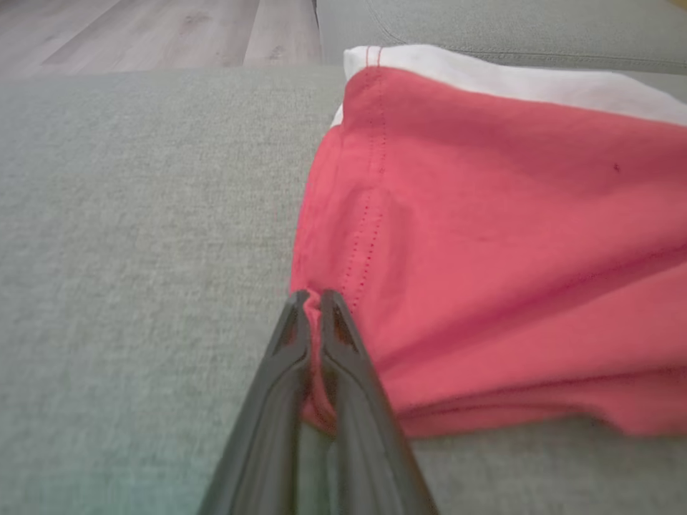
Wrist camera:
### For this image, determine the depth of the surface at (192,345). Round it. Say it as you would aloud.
Nine centimetres

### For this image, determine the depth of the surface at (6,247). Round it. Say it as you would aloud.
Eleven centimetres

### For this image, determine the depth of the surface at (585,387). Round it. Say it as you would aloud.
Nine centimetres

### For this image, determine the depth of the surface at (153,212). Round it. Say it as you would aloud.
Twelve centimetres

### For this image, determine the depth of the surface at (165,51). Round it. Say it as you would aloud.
One hundred twenty-two centimetres

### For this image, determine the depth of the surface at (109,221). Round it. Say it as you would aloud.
Twelve centimetres

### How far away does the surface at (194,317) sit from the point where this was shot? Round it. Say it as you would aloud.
Ten centimetres

